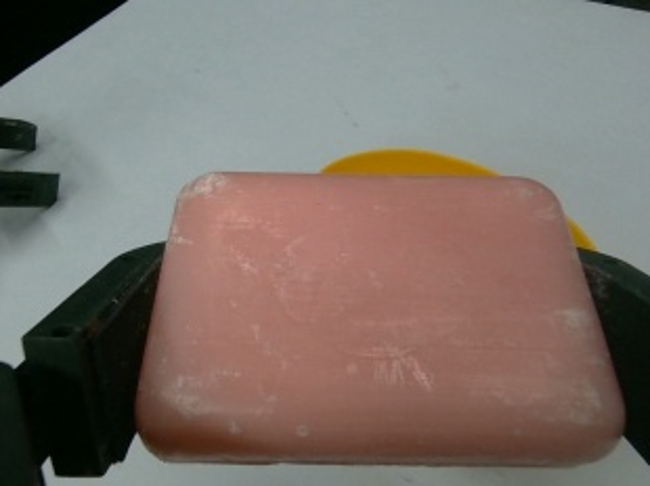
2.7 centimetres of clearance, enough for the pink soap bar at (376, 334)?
No

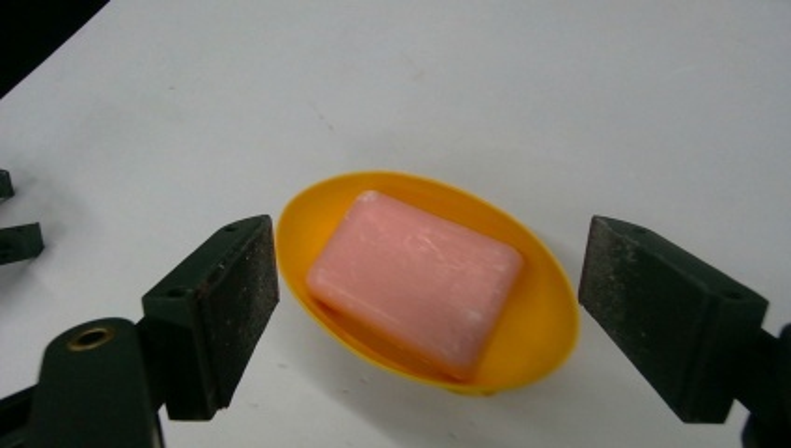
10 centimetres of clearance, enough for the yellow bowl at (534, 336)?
Yes

